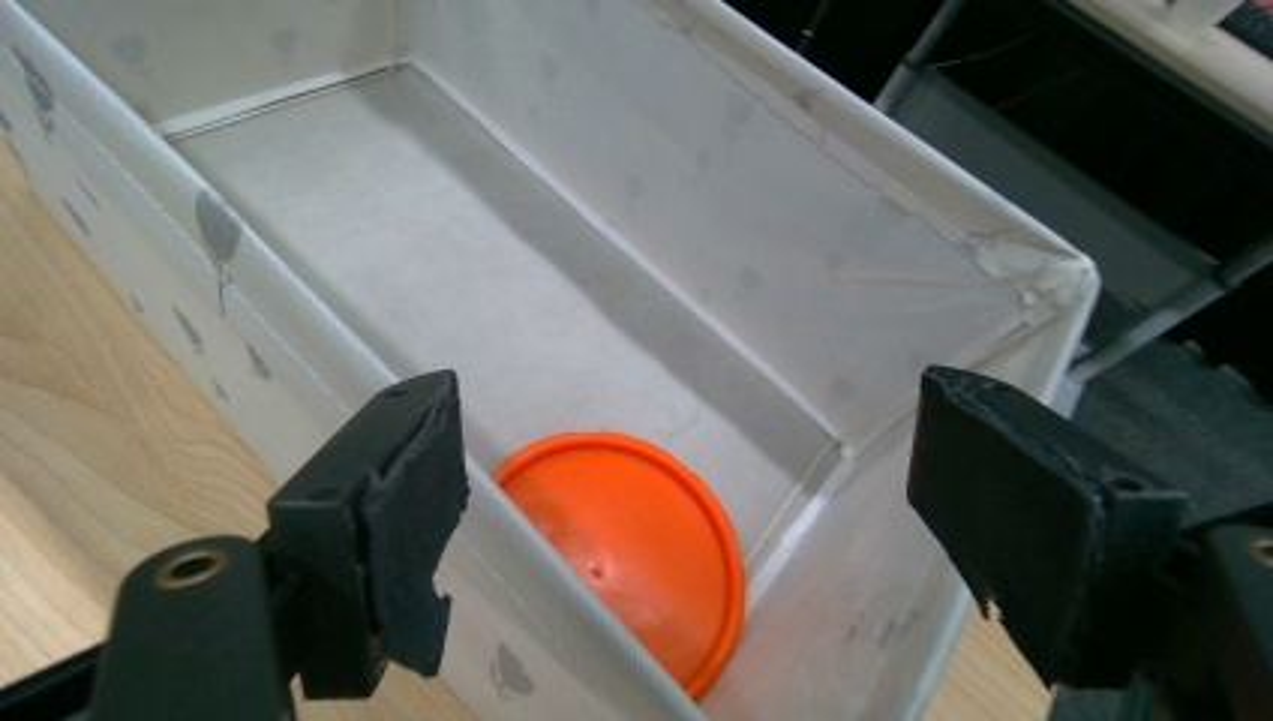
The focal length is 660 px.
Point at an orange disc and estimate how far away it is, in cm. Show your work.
Location: (641, 548)
Edge pixels: (558, 437), (740, 636)
Size in the image = √((740 - 558)² + (636 - 437)²) = 270 px
Actual size ≈ 12.8 cm
Distance = focal length · actual size / size in the image = 660 · 12.8 / 270 = 31.3 cm
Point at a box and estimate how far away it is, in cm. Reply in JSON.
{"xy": [454, 244], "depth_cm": 43.2}
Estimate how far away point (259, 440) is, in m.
0.29
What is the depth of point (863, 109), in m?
0.32
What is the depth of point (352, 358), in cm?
16.3
